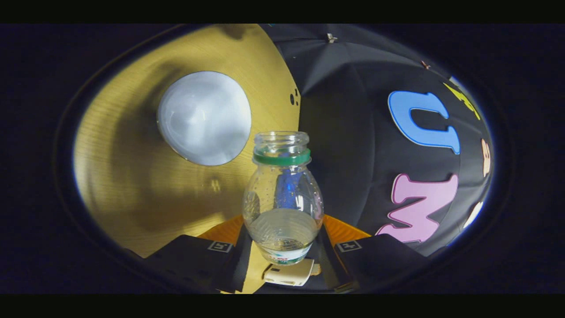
Depth estimate for the point at x=261, y=213, please. Report lengths in millimetres.
94 mm
Please tell me the depth of the point at x=273, y=148 as seen from the camera. Report lengths in millimetres.
84 mm
Determine whether the point at x=285, y=190 is located at a distance greater than 200 mm from the camera. Yes or no?
no
How far do you reckon the point at x=273, y=148 is from the point at x=285, y=190 in millimetres?
30 mm
What's the distance from my viewpoint to the point at x=304, y=172 in millimetres?
94 mm
Using depth, how far is the point at x=310, y=187 from the point at x=261, y=213 in millimetres?
38 mm
What's the distance between the point at x=300, y=168 and the point at x=304, y=172 in millimetres?
6 mm
Estimate the camera's range to the point at x=300, y=168. Report lengths in millimetres.
91 mm
